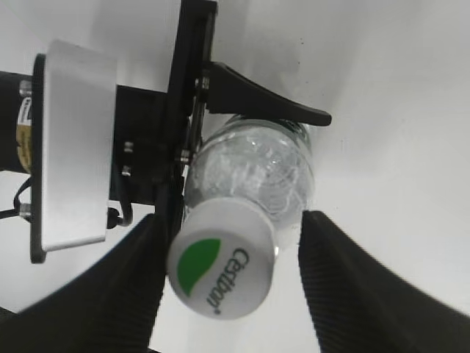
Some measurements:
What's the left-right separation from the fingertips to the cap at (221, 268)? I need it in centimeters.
left 0.3cm
